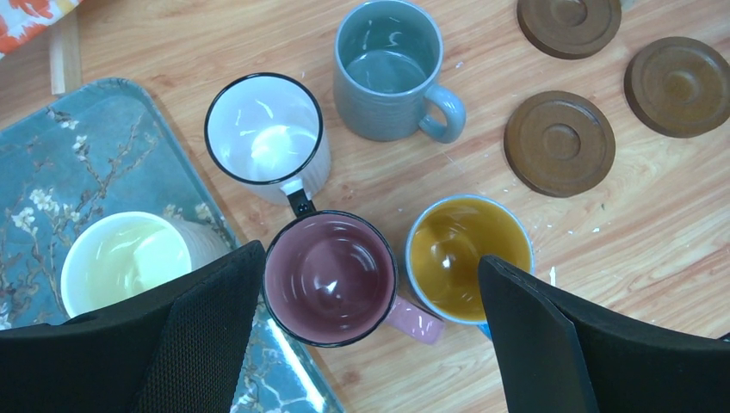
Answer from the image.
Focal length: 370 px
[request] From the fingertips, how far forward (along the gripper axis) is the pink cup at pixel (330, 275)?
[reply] 0.090 m
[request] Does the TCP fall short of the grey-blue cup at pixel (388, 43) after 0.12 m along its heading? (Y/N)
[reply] Y
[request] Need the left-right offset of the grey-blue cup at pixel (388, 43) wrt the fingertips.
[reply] right by 0.012 m
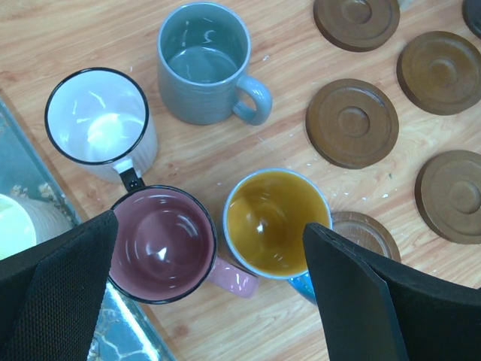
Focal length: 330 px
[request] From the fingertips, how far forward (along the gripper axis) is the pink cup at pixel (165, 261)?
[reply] 0.075 m
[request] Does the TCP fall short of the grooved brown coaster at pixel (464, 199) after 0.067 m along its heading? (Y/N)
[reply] Y
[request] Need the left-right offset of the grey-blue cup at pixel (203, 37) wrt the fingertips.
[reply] left by 0.012 m
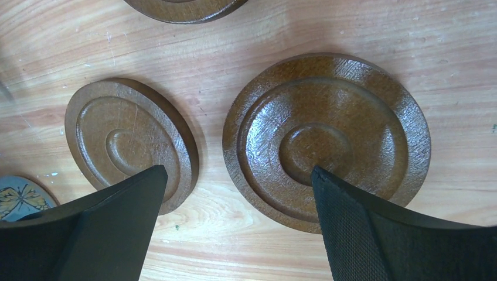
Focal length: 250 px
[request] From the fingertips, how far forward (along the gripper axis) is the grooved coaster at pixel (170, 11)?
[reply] 0.055 m
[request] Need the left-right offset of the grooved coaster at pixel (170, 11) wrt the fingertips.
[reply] left by 0.034 m
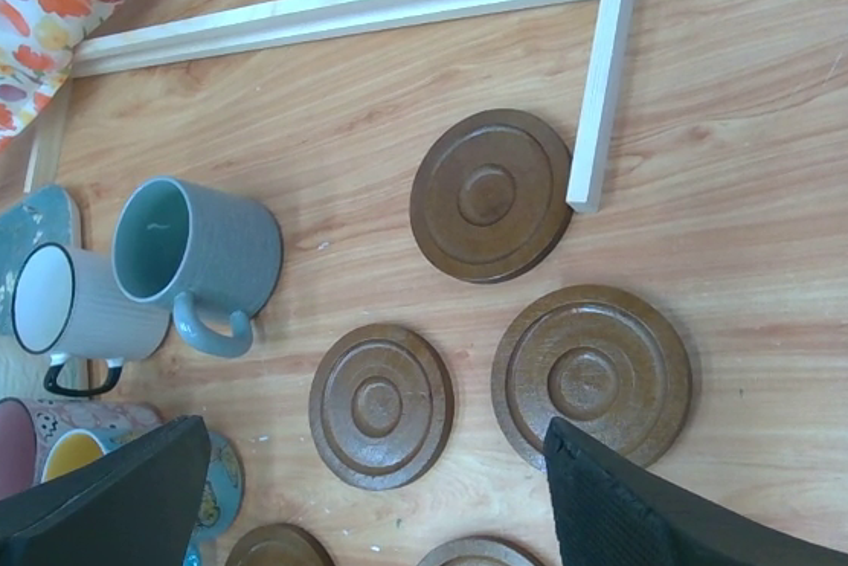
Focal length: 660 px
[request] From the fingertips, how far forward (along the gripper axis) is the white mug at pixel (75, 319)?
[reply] 0.250 m
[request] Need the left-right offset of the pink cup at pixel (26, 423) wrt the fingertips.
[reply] left by 0.263 m
